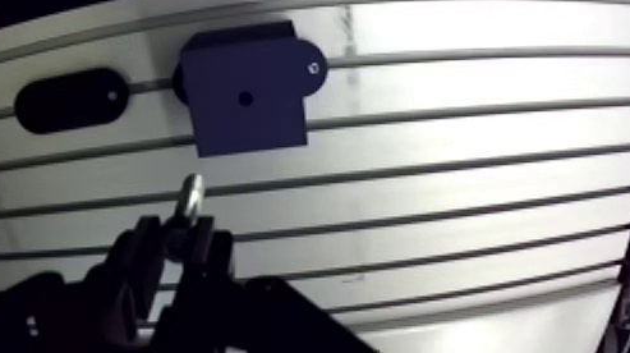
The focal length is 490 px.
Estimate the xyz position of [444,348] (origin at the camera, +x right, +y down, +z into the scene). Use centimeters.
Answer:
(14.9, 19.2, 51.8)

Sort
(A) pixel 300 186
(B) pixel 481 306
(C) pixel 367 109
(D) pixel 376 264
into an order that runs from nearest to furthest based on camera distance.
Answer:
1. (C) pixel 367 109
2. (A) pixel 300 186
3. (D) pixel 376 264
4. (B) pixel 481 306

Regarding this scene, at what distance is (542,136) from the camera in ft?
1.377

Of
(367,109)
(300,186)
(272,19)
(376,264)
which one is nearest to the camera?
(272,19)

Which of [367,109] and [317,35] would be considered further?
[367,109]

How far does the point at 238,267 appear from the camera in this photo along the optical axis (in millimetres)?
454

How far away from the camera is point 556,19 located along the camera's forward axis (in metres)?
0.371

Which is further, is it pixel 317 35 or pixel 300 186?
pixel 300 186

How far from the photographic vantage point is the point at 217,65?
0.299m

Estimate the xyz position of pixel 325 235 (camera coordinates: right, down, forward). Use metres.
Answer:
(0.009, 0.054, 0.447)

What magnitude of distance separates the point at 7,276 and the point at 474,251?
1.615ft

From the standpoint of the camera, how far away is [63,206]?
1.360ft

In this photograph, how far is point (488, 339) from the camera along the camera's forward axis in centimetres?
51.8

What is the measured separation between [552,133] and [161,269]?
0.383 metres

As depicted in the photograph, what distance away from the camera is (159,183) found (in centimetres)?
40.9

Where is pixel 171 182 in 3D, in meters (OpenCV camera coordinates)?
(-0.123, 0.005, 0.409)

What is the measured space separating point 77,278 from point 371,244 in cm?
29.6

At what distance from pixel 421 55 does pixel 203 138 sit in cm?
18.7

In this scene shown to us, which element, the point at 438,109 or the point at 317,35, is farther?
the point at 438,109

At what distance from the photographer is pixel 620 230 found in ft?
1.585

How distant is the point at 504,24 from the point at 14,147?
0.437 meters

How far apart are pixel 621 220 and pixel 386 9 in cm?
35.9

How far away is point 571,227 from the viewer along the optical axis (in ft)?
1.542
